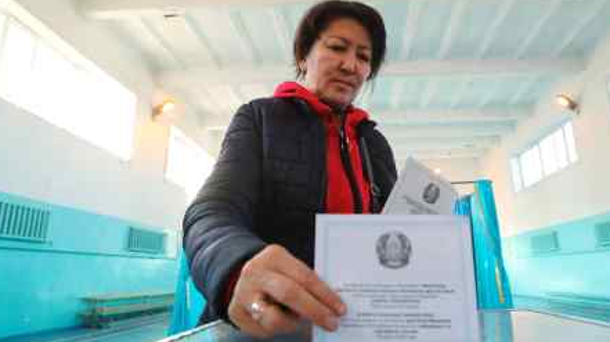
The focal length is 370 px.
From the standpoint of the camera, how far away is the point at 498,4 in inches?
143

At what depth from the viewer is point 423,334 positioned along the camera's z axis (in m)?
0.43

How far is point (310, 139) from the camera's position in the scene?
84 cm

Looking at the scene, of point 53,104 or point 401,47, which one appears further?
point 401,47

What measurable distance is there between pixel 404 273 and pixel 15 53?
153 inches

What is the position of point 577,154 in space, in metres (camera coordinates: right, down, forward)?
(3.67, -0.22, 4.73)

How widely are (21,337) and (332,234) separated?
11.6 ft

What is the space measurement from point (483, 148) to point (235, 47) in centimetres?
596

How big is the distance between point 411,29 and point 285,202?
146 inches

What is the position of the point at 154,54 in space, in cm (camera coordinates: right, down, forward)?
(-179, -139, 469)

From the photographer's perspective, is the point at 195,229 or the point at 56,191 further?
the point at 56,191

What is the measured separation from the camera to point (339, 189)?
833 millimetres

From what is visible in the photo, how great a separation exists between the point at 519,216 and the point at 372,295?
7353mm

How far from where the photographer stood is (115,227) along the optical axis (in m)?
4.13

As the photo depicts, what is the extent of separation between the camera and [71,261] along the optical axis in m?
3.52

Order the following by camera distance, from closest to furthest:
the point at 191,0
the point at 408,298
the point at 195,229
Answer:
the point at 408,298 < the point at 195,229 < the point at 191,0

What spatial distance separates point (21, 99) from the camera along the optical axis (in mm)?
3261

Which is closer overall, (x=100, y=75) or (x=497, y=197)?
(x=100, y=75)

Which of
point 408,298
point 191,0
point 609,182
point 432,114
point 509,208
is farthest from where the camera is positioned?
point 509,208

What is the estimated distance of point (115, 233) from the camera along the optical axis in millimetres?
4118

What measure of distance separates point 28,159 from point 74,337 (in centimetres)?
147

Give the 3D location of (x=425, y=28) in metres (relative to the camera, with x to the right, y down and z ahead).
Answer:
(1.32, -1.54, 3.99)

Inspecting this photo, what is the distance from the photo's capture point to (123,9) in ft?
11.8
